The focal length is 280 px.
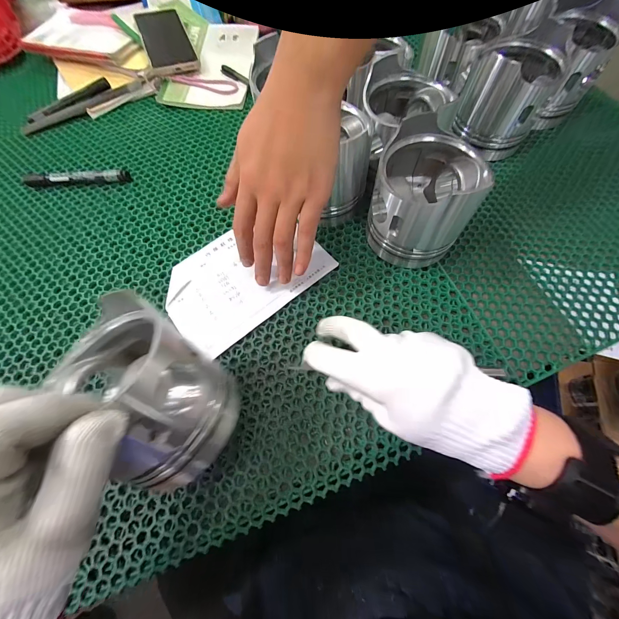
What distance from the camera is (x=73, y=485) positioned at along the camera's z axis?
0.434 ft

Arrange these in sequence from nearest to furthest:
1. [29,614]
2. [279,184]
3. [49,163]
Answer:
[29,614] < [279,184] < [49,163]

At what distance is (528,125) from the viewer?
0.344 meters

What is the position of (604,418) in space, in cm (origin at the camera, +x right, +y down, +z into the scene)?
(64.8, 24.0, 59.7)

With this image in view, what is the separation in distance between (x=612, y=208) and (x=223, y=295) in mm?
488

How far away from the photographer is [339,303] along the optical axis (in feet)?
1.013

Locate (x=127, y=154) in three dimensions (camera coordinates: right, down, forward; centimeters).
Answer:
(-28.2, -24.0, 42.7)

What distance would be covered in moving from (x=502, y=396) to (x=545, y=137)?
0.422m

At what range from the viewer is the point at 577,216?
334 millimetres

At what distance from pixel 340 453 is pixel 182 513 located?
147 millimetres

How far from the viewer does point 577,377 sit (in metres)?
0.692

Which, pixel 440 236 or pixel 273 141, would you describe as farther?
pixel 440 236

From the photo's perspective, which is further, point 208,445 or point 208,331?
point 208,331

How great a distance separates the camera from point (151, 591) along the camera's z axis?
370 millimetres

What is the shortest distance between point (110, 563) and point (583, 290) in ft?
1.725

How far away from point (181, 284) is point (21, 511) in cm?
23.6

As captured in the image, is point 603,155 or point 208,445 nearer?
point 208,445

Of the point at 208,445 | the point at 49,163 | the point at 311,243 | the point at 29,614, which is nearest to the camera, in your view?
the point at 29,614

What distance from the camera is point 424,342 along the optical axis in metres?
0.214

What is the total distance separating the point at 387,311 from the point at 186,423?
0.217 meters

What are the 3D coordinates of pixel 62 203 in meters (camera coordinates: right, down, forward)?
(-0.346, -0.148, 0.390)

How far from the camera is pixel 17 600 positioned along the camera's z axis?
12.6 cm

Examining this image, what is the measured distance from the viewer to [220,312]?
1.017 feet
